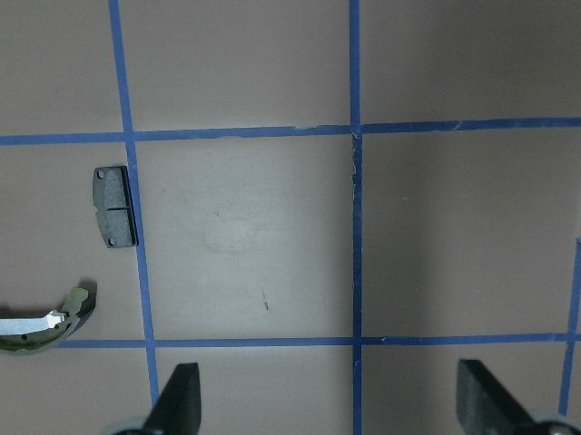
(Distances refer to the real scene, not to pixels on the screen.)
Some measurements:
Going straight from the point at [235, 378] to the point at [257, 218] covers 195 mm.
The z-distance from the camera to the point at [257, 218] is 459 mm.
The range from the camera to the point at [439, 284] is 467 mm.
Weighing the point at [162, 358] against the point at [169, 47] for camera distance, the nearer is the point at [169, 47].
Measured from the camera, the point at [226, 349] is 491 mm away.
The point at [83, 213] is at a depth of 464 mm.
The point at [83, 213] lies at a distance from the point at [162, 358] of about 190 mm.
